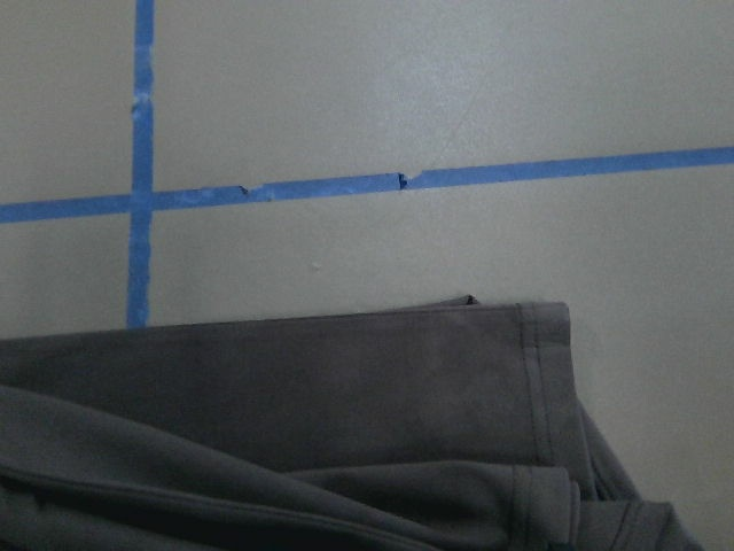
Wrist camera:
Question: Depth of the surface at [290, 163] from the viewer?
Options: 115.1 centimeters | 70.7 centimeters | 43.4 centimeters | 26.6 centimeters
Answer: 26.6 centimeters

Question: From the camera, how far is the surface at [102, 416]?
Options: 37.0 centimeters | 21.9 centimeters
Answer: 21.9 centimeters

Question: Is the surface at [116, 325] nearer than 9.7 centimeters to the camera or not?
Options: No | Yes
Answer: No

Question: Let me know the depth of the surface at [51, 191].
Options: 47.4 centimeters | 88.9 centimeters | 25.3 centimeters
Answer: 25.3 centimeters

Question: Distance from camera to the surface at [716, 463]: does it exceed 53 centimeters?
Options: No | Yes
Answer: No

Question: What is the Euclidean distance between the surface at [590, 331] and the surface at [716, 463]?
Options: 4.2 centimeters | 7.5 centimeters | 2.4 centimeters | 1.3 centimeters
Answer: 7.5 centimeters

